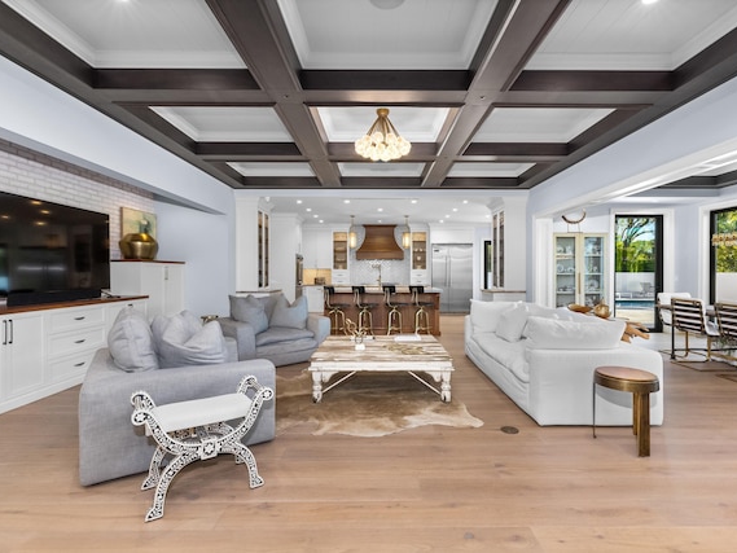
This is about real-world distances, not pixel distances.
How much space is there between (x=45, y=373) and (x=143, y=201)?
11.1ft

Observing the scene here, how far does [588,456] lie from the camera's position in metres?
2.56

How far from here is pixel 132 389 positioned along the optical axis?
2.36 metres

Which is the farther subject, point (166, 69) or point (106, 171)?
point (106, 171)

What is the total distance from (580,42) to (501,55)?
720 millimetres

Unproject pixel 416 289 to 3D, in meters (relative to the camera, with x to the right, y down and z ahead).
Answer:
(0.94, 0.25, 7.33)

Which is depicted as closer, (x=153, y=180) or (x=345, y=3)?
(x=345, y=3)

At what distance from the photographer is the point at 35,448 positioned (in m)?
2.82

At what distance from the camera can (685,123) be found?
3.36 metres

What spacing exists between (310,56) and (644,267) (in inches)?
309

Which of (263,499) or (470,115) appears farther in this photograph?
(470,115)

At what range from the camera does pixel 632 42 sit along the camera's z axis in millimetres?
2755

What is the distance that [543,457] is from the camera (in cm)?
255

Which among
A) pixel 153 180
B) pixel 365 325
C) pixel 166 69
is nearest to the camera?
pixel 166 69

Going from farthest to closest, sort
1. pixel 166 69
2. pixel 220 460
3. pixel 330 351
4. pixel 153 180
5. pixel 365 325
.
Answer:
pixel 365 325
pixel 153 180
pixel 330 351
pixel 166 69
pixel 220 460

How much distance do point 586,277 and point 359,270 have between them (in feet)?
19.0

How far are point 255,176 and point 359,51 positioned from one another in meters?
4.12

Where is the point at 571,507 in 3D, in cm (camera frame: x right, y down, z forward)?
(110, 125, 203)

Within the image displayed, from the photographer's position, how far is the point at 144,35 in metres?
2.82

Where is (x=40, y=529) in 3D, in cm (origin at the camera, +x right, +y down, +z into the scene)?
(-163, 126, 195)

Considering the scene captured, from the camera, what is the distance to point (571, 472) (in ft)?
7.76

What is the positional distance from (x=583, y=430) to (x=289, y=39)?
3678 mm

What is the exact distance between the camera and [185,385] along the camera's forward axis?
2.48m
